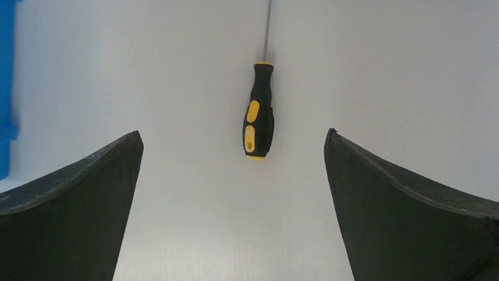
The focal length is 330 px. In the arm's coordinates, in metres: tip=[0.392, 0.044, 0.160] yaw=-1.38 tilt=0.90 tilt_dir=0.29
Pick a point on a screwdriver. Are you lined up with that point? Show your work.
Screwdriver: pixel (257, 119)
Where the gripper would land if it went straight down: (251, 124)
Gap right in the picture ≈ 0.006 m
Gap up in the picture ≈ 0.005 m
Picture right, in the arm's axes = (cos(yaw), sin(yaw)) = (cos(-1.38), sin(-1.38)) = (0.190, -0.982)
Picture up, in the arm's axes = (-sin(yaw), cos(yaw)) = (0.982, 0.190)
Move = gap right × picture right + gap up × picture up = 0.006 × (0.190, -0.982) + 0.005 × (0.982, 0.190) = (0.006, -0.005) m
New position = tip + move = (0.392, 0.044) + (0.006, -0.005) = (0.398, 0.039) m
Distance to move = √(0.006² + (-0.005)²) = 0.008 m
Lined up (within 0.02 m)? 0.008 < 0.02, so yes
